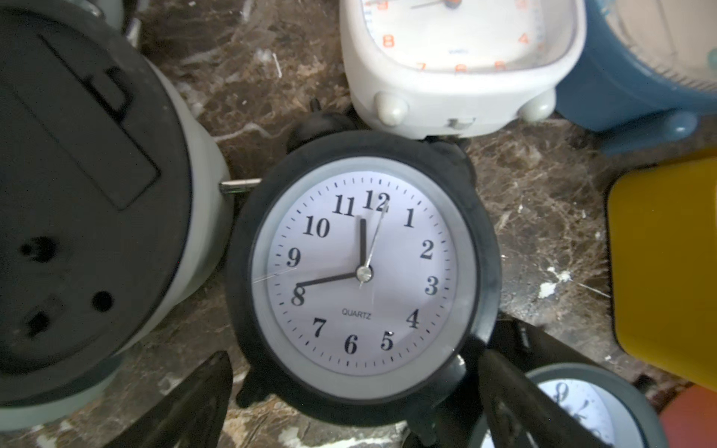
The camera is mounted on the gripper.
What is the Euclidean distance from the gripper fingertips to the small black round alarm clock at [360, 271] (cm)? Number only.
3.3
